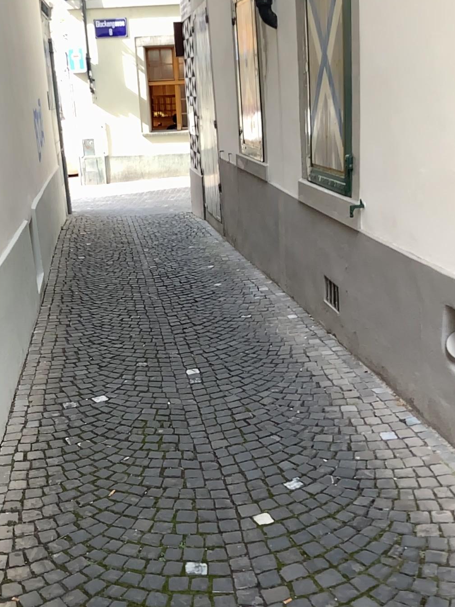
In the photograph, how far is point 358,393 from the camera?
398 centimetres

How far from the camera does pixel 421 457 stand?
3207 millimetres

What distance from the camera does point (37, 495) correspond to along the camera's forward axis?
3.02 metres

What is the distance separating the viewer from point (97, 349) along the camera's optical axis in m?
4.84

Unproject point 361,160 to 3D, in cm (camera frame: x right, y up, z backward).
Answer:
(76, 81, -410)

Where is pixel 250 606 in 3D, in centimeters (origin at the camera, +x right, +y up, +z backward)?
(7, -100, -234)

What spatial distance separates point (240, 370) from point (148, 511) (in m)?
1.65

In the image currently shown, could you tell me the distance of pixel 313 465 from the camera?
128 inches

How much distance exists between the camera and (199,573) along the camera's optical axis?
2516mm

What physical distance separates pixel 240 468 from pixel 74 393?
4.21 feet

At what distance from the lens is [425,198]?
3301mm

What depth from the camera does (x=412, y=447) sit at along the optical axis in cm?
330

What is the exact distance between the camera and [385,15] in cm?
354

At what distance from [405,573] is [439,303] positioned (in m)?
1.31

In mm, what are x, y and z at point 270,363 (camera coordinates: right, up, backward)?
(270, -381, -4534)

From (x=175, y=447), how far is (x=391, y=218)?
1.61m

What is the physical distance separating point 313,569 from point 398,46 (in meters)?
2.38
